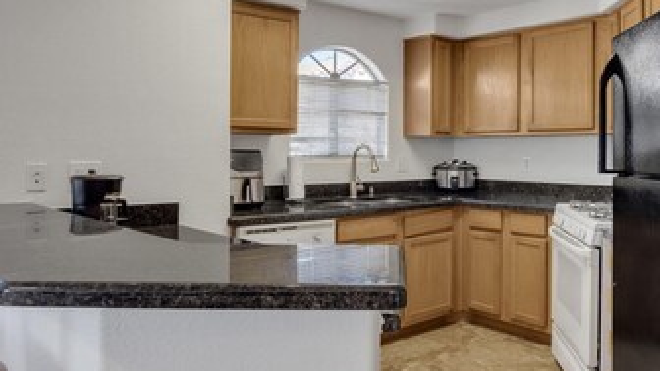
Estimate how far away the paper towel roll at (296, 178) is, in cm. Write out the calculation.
Edges: (296, 155), (296, 202)
Physical size ≈ 32.9 cm
Apparent size = 202 - 155 = 47 px
Focal length ≈ 560 px
Distance = focal length × physical size / apparent size = 560 × 32.9 / 47 = 392.0 cm
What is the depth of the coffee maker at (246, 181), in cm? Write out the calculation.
Edges: (246, 149), (247, 206)
Physical size ≈ 36.7 cm
Apparent size = √((247 - 246)² + (206 - 149)²) = 57 px
Distance = focal length × physical size / apparent size = 560 × 36.7 / 57 = 360.6 cm
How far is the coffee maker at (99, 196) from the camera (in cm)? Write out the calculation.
Edges: (70, 201), (123, 202)
Physical size ≈ 22.6 cm
Apparent size = √((123 - 70)² + (202 - 201)²) = 53 px
Distance = focal length × physical size / apparent size = 560 × 22.6 / 53 = 238.8 cm
